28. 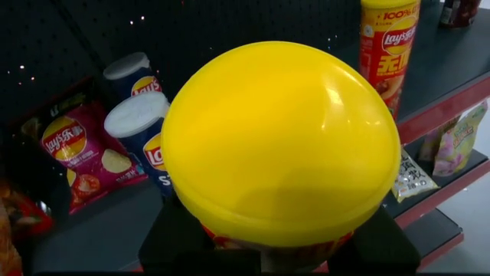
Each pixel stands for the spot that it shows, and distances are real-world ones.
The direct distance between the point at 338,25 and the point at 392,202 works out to 20.6 in.
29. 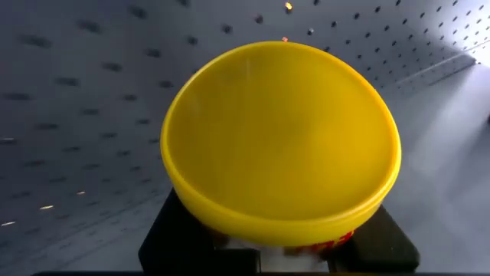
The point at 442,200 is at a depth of 12.1 in.
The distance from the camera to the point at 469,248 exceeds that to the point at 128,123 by 2.2 in.
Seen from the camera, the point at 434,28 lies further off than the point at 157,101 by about 4.2 in.
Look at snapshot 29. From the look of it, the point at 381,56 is 12.3 in from the camera.
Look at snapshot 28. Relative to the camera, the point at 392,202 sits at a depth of 29.6 in.
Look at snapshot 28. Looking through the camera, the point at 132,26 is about 18.5 in away.
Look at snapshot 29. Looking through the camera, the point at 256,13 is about 7.9 in away.
